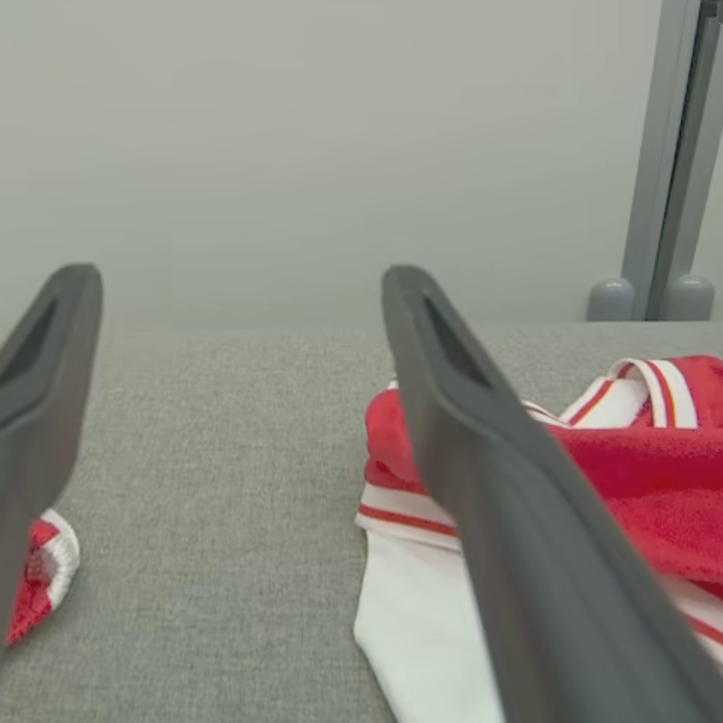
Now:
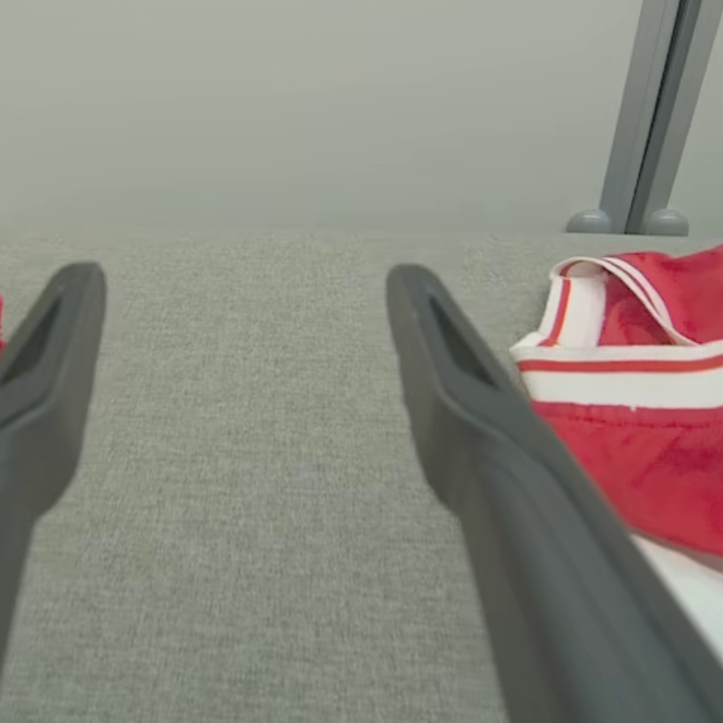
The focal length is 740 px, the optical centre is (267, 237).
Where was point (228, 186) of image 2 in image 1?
[241, 267]
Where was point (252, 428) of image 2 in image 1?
[285, 583]
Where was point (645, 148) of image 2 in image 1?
[664, 213]
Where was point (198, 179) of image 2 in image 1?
[211, 262]
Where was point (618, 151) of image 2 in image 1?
[636, 217]
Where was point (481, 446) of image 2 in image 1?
on the gripper
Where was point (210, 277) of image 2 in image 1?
[231, 395]
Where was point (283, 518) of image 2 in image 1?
[325, 696]
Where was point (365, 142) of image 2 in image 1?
[378, 219]
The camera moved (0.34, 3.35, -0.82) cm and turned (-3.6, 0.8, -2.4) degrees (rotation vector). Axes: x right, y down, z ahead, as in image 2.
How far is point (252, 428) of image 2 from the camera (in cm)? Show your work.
In image 1: (285, 583)
Lens distortion: small
With the camera's turn undone = (285, 583) rotated by (3.6, -0.8, 2.4) degrees = (261, 528)
Disparity in y = 528 − 428 = 100 px
Pixels from centre = 528 − 237 = 291 px
Depth = (focal length × move down − pixels from centre × move ahead) ÷ disparity = (740 × 3.35 − 291 × (-0.82)) ÷ 100 = (2479 − (-238.62)) ÷ 100 = 2717.62 ÷ 100 = 27.2 cm
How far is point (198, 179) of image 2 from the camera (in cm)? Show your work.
In image 1: (211, 262)
Lens distortion: small
With the camera's turn undone = (211, 262) rotated by (3.6, -0.8, 2.4) degrees = (201, 213)
Disparity in y = 213 − 179 = 34 px
Pixels from centre = 213 − 237 = -24 px
Depth = (focal length × move down − pixels from centre × move ahead) ÷ disparity = (740 × 3.35 − (-24) × (-0.82)) ÷ 34 = (2479 − 19.68) ÷ 34 = 2459.32 ÷ 34 = 72.3 cm
